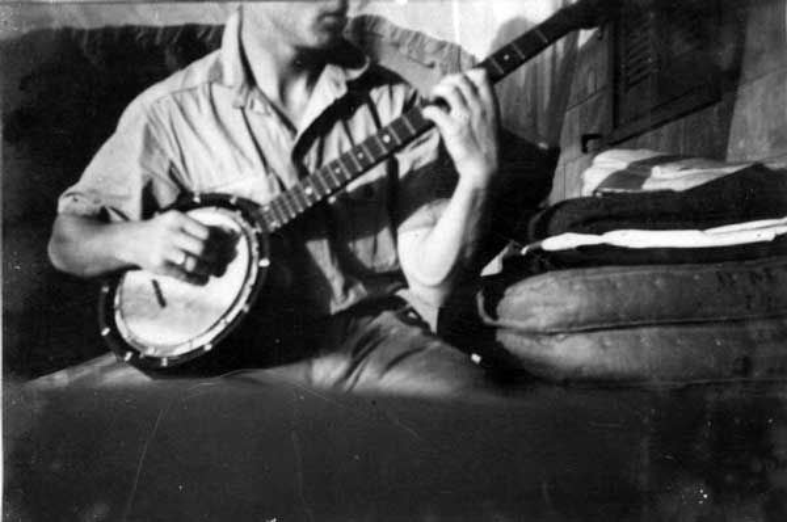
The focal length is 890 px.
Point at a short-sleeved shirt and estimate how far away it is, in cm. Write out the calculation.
Position in the image: (268, 163)
Edge pixels: (114, 131), (441, 206)
Apparent size = √((441 - 114)² + (206 - 131)²) = 335 px
True size ≈ 46.7 cm
Depth = focal length · true size / apparent size = 890 · 46.7 / 335 = 124.1 cm
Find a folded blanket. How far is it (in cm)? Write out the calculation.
Position in the image: (651, 172)
Edge pixels: (583, 175), (750, 164)
Apparent size = √((750 - 583)² + (175 - 164)²) = 167 px
True size ≈ 23.0 cm
Depth = focal length · true size / apparent size = 890 · 23.0 / 167 = 122.6 cm
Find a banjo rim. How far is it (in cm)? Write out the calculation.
Position in the image: (222, 325)
Edge pixels: (121, 360), (257, 205)
Apparent size = √((257 - 121)² + (360 - 205)²) = 206 px
True size ≈ 28.5 cm
Depth = focal length · true size / apparent size = 890 · 28.5 / 206 = 123.1 cm
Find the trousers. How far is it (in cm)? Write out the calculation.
Position in the image: (382, 356)
Edge pixels: (282, 345), (492, 377)
Apparent size = √((492 - 282)² + (377 - 345)²) = 212 px
True size ≈ 29.4 cm
Depth = focal length · true size / apparent size = 890 · 29.4 / 212 = 123.4 cm
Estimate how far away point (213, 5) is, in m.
1.253
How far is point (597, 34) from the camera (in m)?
1.239
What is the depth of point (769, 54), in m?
1.250
